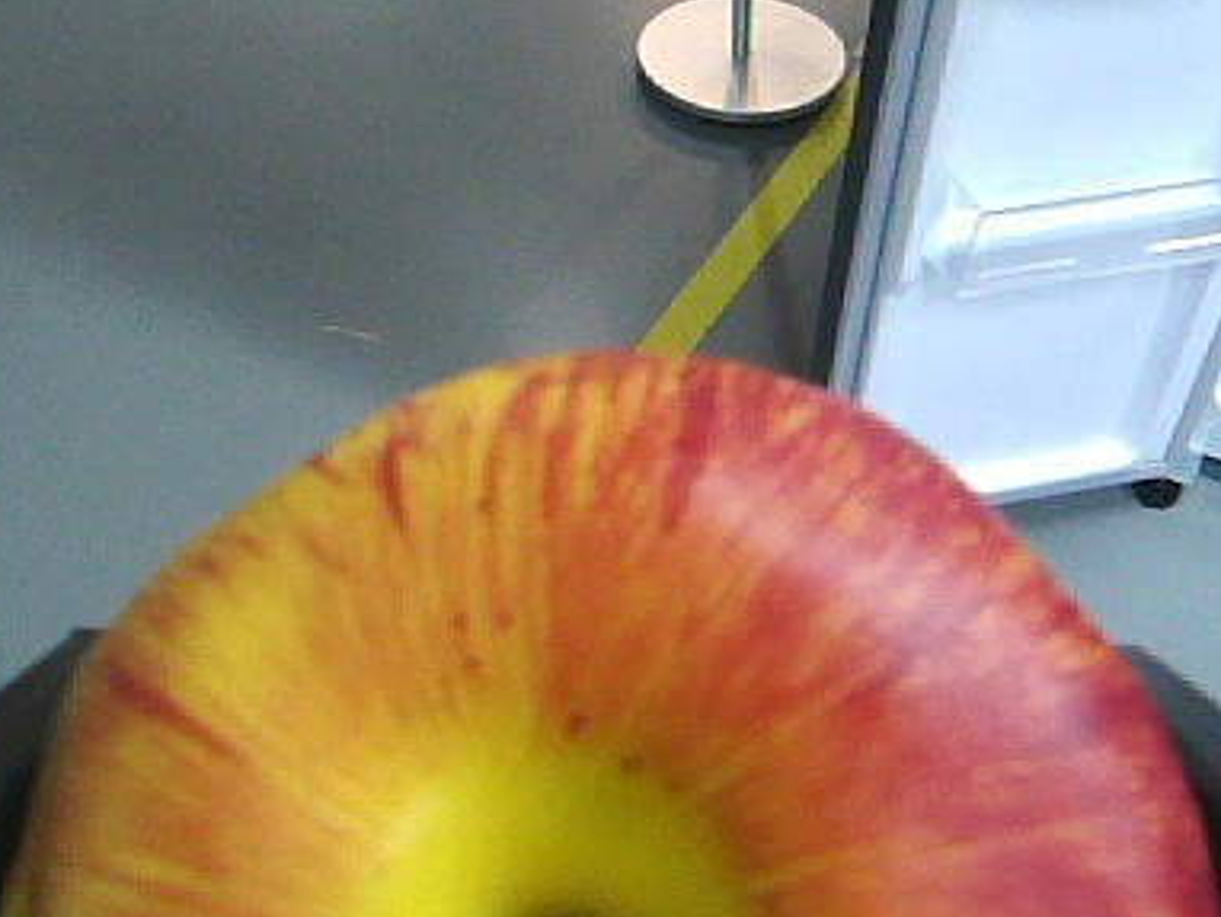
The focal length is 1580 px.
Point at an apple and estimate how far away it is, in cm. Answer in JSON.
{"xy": [615, 778], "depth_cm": 8.6}
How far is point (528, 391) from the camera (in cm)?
9.9
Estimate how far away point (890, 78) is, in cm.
110.2
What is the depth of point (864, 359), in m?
1.281
